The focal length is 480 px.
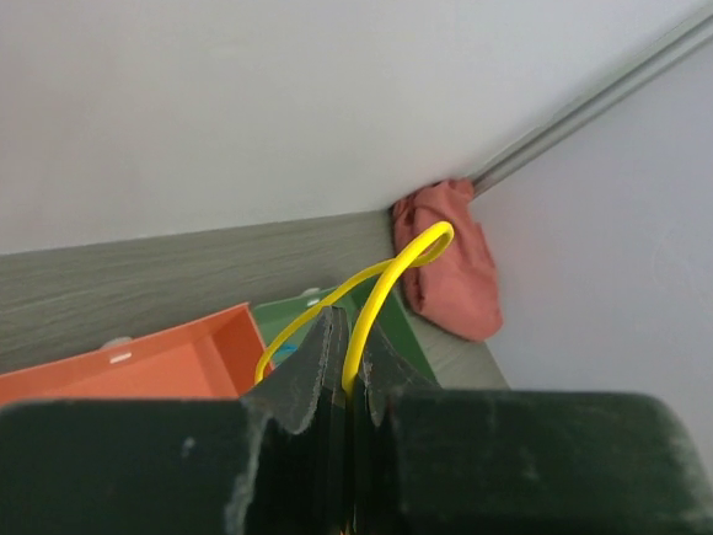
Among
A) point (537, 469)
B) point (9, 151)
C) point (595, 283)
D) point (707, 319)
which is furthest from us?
point (595, 283)

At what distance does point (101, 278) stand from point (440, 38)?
30.8 cm

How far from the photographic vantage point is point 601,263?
0.640m

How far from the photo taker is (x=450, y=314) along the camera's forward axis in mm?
609

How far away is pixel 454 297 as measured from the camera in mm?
608

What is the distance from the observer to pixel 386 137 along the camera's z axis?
1.486ft

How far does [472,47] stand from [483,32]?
0.015 metres

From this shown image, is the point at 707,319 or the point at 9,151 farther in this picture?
the point at 707,319

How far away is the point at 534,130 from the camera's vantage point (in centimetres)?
64.8

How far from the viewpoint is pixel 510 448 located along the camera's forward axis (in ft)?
0.104

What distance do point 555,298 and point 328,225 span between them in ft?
1.132

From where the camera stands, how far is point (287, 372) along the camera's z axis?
92 millimetres

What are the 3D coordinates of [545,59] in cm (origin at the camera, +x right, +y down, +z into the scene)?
(17.9, -19.7, 45.2)

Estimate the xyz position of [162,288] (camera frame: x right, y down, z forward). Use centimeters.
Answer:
(-16.0, 1.7, 39.9)

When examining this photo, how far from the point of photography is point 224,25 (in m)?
0.233

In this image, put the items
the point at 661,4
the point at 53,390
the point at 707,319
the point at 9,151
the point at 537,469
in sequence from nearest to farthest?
the point at 537,469 < the point at 9,151 < the point at 53,390 < the point at 661,4 < the point at 707,319

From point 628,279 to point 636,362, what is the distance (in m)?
0.110

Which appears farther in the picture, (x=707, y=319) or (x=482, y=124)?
(x=707, y=319)

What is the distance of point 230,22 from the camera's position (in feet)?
0.766

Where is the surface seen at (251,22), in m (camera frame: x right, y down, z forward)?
(-0.053, -0.123, 0.240)

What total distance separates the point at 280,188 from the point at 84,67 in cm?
24.0

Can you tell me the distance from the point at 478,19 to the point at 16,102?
0.937 ft
